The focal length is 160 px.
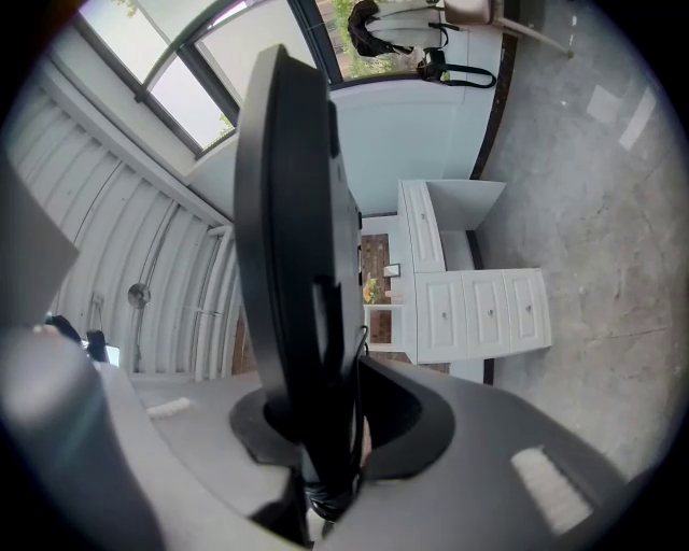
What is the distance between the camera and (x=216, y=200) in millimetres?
1429

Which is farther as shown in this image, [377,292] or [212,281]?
[212,281]

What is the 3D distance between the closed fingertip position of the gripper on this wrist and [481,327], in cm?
74.1

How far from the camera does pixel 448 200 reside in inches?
37.46

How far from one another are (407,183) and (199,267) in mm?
2231

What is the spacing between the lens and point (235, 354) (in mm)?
1509

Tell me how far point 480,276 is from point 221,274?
2144 mm

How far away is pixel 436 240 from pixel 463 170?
906 millimetres

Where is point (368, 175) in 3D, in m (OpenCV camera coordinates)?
(0.191, -0.809, 1.204)

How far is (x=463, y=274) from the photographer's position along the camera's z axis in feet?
2.06

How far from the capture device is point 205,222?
5.120ft

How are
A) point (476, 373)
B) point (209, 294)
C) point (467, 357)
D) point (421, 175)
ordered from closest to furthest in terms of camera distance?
point (467, 357)
point (476, 373)
point (421, 175)
point (209, 294)

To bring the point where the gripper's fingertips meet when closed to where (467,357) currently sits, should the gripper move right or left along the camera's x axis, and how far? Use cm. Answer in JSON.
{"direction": "right", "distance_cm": 50.0}

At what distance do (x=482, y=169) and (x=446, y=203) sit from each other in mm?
552

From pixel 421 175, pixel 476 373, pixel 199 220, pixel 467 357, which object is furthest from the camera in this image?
pixel 199 220

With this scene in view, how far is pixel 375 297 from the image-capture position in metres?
1.09

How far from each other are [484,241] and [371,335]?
3.982 feet

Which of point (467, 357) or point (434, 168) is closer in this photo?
point (467, 357)

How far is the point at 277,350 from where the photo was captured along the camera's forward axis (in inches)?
1.83

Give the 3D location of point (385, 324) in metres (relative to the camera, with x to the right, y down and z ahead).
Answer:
(0.324, 0.396, 1.249)

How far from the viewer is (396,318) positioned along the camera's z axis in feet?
3.82

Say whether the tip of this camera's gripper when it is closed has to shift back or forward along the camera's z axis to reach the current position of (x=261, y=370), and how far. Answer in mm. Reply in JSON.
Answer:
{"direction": "back", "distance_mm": 59}

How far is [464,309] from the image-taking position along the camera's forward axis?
0.59 meters

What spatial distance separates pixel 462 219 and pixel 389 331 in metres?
1.09

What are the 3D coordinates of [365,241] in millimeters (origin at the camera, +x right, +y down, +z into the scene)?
(195, -323, 1549)

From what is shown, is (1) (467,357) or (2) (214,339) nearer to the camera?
(1) (467,357)

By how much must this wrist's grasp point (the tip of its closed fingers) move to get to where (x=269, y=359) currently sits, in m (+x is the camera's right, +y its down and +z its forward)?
(-0.018, -0.025, -0.060)
